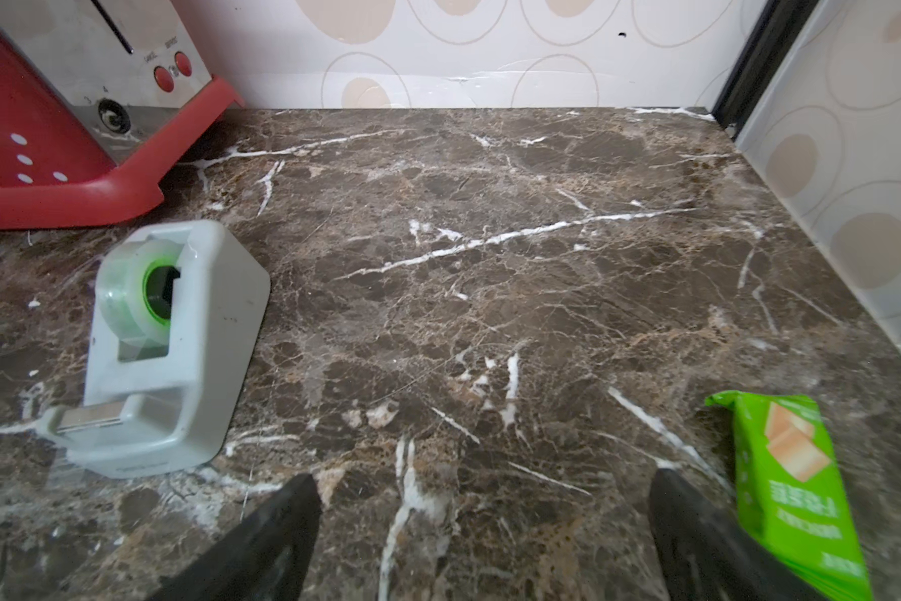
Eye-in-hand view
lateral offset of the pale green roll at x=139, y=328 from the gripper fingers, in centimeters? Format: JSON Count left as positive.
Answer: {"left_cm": 15.8}
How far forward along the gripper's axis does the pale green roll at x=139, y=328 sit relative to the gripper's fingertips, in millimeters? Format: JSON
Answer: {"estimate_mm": 69}
